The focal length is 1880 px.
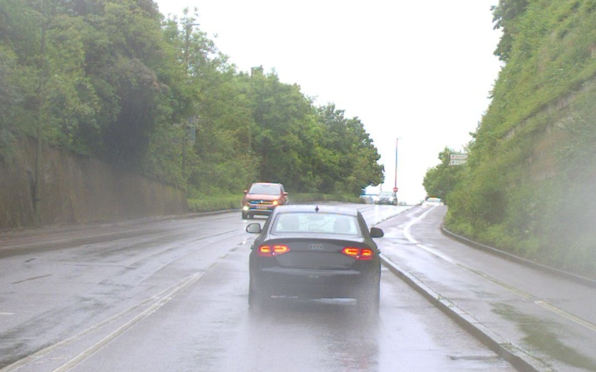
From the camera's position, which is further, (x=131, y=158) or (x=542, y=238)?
(x=131, y=158)

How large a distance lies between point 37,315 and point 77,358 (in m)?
5.01

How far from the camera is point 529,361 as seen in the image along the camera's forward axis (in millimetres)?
17447

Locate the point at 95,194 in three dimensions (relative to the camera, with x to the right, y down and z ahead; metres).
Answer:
(-6.14, 0.26, 56.94)

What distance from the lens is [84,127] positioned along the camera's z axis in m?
56.8

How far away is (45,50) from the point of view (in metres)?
52.6

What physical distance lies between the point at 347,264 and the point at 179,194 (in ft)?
163

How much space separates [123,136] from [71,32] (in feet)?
32.2

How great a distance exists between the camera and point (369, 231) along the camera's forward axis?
2378cm

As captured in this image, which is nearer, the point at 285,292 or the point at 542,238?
the point at 285,292

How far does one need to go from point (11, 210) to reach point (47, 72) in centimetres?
410

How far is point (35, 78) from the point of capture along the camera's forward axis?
157 ft

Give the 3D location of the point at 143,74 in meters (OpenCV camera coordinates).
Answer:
(-4.96, -3.55, 60.36)

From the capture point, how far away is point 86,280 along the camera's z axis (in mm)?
29531

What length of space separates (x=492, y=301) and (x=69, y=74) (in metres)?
28.6

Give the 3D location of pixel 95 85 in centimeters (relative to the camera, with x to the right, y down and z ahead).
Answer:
(-620, -304, 5755)

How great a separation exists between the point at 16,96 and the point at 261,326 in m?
24.2

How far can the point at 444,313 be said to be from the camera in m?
24.5

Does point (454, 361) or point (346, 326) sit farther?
point (346, 326)

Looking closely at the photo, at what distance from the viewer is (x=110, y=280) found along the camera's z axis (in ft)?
97.3

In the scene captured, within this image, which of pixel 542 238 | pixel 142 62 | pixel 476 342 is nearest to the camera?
pixel 476 342

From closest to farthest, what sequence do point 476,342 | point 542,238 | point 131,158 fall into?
1. point 476,342
2. point 542,238
3. point 131,158

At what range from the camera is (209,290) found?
27.9 m
